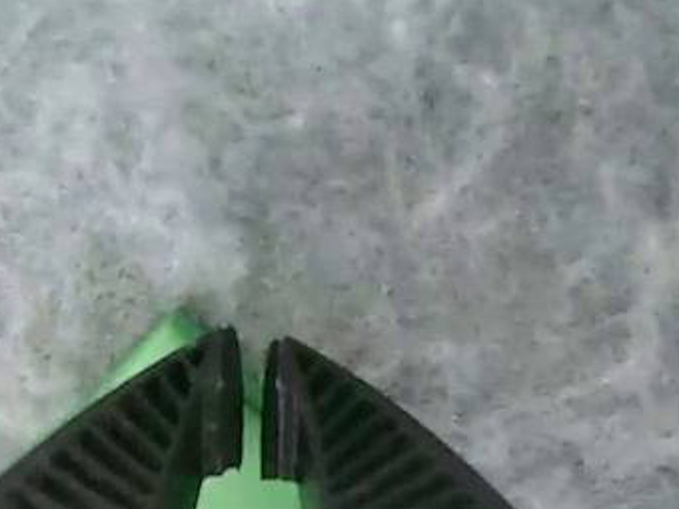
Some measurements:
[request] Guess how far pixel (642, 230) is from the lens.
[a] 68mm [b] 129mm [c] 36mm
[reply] b
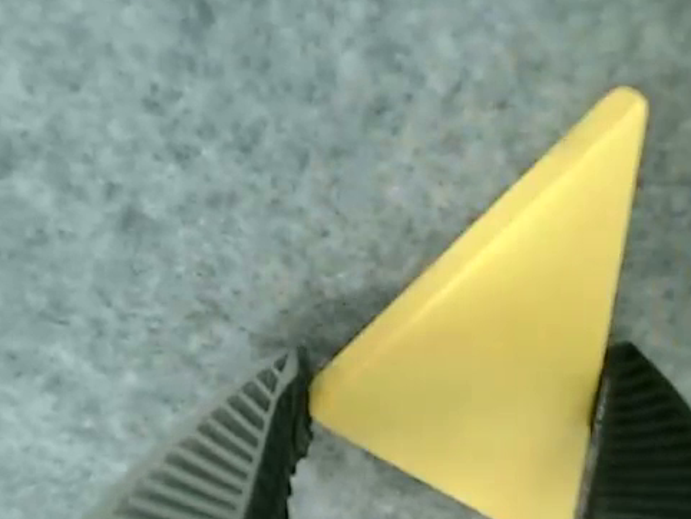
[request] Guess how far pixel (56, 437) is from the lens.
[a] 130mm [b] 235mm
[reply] a
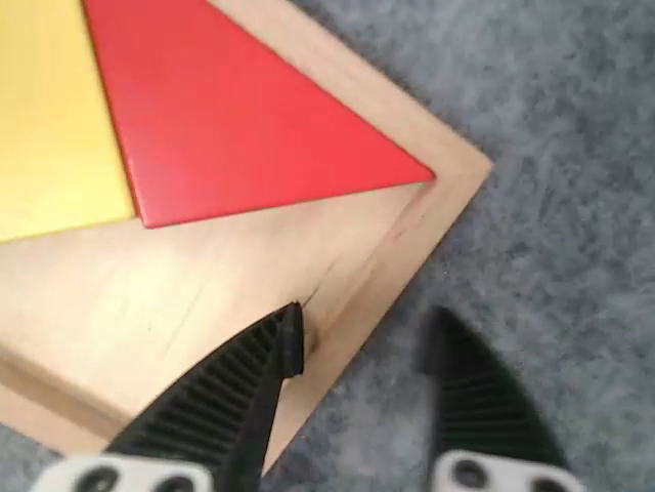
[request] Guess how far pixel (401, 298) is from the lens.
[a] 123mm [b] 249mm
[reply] a
